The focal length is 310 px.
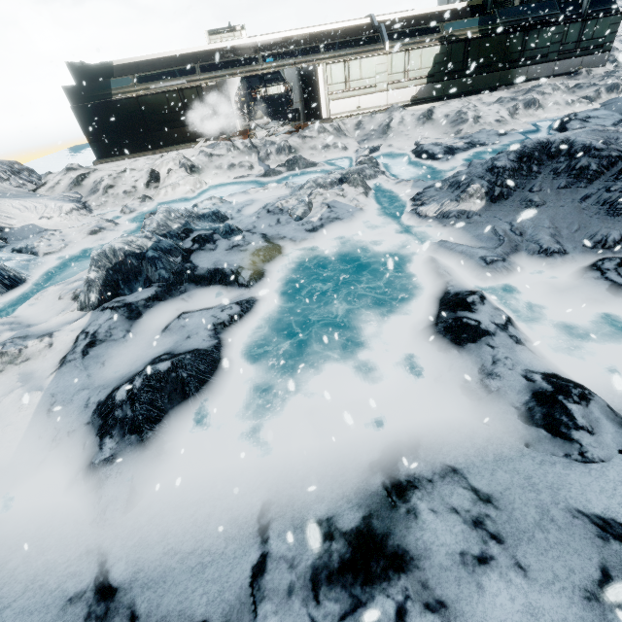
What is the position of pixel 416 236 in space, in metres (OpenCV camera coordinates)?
(2.72, -1.92, 8.02)

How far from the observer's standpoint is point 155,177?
1481cm

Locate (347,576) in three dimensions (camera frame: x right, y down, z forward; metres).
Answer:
(0.30, 2.20, 2.57)

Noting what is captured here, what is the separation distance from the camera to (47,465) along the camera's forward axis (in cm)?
417

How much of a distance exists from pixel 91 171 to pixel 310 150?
11.0 m

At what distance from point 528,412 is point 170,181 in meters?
15.9

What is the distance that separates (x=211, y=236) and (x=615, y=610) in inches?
337

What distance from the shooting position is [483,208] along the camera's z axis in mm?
7723

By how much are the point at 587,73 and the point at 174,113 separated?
25596mm

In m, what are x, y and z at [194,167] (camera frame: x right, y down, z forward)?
(-5.64, -6.96, 15.11)

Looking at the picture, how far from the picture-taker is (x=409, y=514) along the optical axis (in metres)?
2.90

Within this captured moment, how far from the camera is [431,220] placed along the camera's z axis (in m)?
8.17

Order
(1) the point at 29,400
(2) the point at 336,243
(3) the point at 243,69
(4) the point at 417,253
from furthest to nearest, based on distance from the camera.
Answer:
(3) the point at 243,69, (2) the point at 336,243, (4) the point at 417,253, (1) the point at 29,400

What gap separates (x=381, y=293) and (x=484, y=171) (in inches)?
194

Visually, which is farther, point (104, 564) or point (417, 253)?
point (417, 253)

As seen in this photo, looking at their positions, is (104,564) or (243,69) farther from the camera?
(243,69)

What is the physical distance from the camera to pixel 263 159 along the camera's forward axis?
1573 cm

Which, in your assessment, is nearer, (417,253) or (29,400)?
(29,400)

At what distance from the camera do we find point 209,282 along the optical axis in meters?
7.05

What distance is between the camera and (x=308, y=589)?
8.39ft

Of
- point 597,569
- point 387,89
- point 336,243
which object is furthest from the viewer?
point 387,89

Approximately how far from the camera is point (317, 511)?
3146 mm

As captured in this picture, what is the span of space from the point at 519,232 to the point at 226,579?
25.3ft
